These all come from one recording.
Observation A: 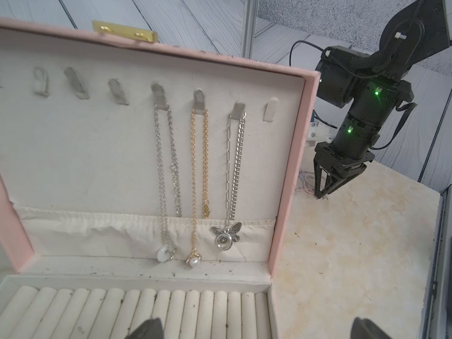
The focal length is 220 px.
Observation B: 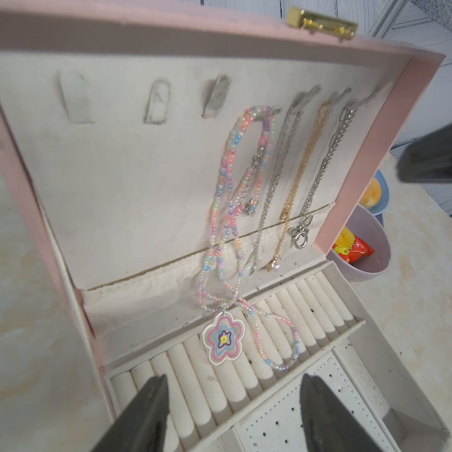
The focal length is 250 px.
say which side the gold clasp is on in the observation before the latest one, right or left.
Left

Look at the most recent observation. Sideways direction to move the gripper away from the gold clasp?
Left

